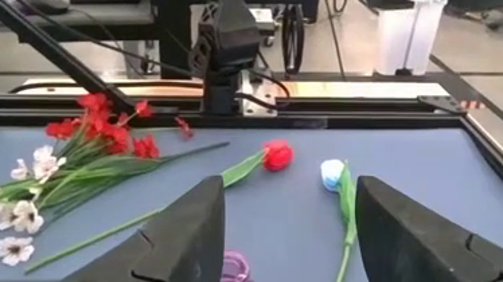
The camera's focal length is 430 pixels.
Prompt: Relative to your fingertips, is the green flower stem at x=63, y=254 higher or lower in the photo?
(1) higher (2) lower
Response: 2

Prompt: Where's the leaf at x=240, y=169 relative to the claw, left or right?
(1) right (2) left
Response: 2

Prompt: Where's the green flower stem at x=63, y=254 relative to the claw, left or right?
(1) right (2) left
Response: 2

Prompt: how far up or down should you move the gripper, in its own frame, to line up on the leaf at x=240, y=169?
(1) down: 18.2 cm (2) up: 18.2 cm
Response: 1

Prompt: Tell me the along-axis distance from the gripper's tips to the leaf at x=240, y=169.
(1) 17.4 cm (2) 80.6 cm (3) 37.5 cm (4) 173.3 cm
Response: 3

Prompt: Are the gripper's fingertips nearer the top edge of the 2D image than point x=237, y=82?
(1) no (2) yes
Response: 1

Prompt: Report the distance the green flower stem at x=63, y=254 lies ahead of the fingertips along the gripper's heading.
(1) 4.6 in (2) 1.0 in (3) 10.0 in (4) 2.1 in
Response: 3

